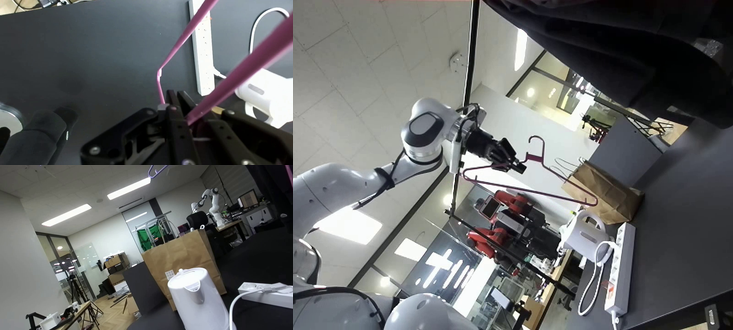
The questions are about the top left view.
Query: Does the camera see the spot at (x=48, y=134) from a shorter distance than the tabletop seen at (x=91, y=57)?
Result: Yes.
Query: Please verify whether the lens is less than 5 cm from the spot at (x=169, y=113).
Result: No.
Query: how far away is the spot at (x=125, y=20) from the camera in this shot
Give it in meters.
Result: Roughly 0.531 m.
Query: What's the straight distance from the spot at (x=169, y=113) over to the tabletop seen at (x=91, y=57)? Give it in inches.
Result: Roughly 19.6 in.
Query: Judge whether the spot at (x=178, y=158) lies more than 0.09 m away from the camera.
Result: No.
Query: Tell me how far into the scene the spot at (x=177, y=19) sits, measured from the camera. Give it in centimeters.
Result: Roughly 54.6 cm.
